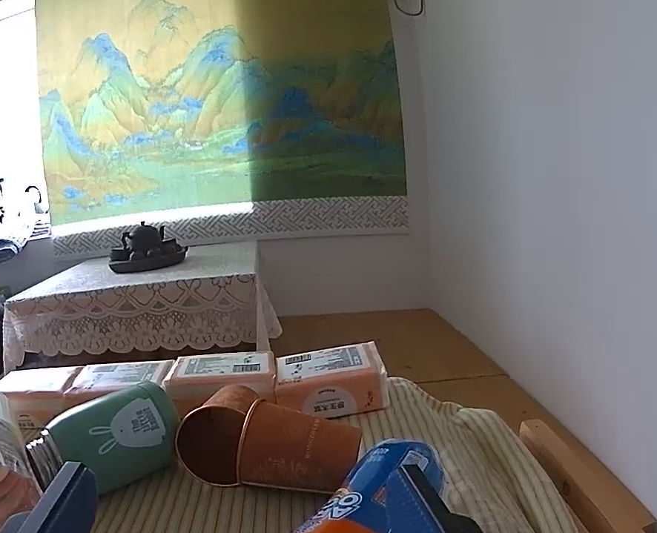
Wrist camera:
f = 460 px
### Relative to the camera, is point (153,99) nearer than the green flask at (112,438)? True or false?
false

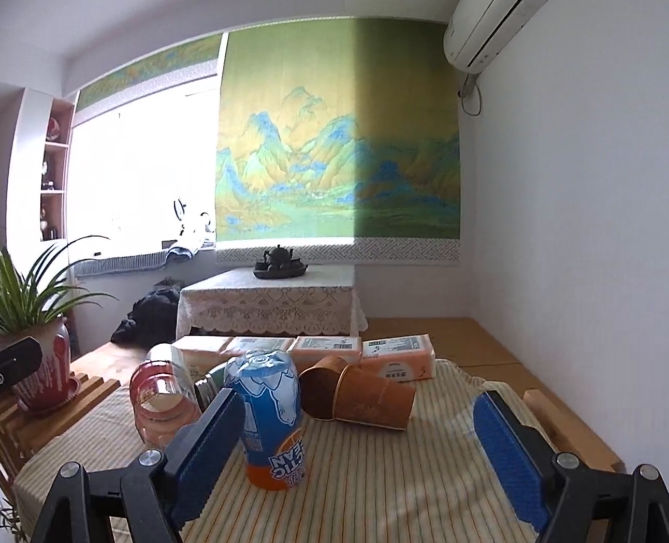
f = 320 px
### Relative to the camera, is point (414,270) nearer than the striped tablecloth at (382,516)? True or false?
false

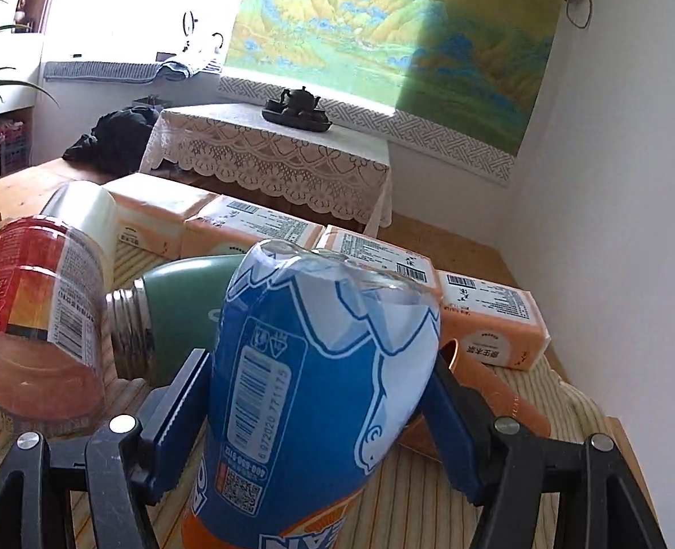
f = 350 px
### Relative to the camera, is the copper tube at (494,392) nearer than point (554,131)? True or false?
true

